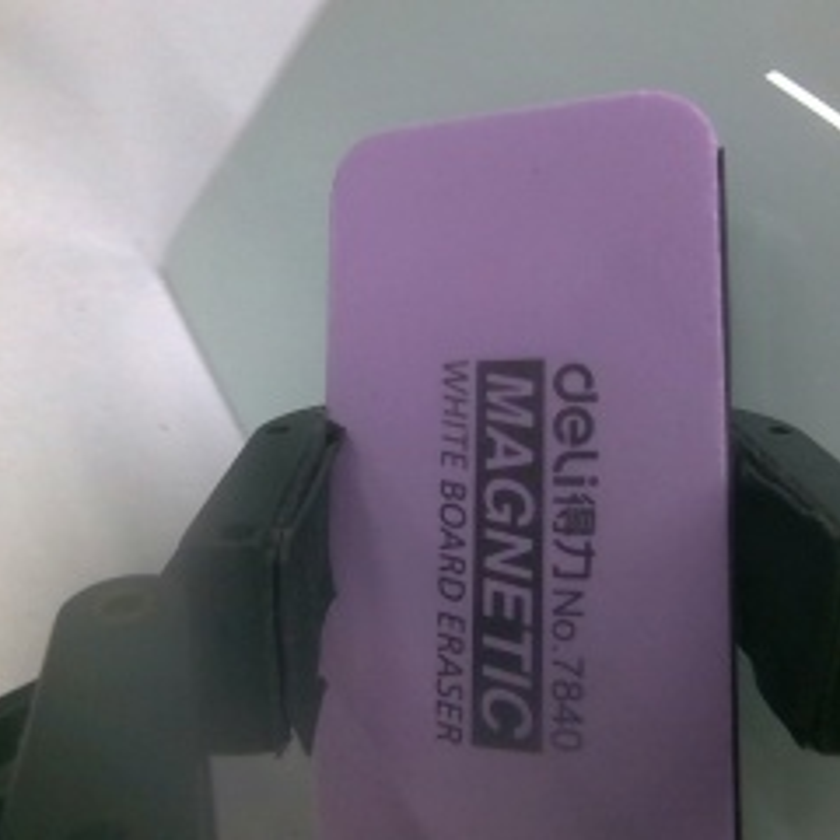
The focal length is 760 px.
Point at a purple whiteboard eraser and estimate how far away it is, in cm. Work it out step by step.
Pixel: (526, 722)
Opposite edges: (337, 467), (726, 467)
Apparent size = 726 − 337 = 389 px
Physical size ≈ 4.2 cm
Depth = focal length × physical size / apparent size = 760 × 4.2 / 389 = 8.2 cm
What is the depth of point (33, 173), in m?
0.204
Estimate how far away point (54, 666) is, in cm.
5.7
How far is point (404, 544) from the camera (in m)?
0.082
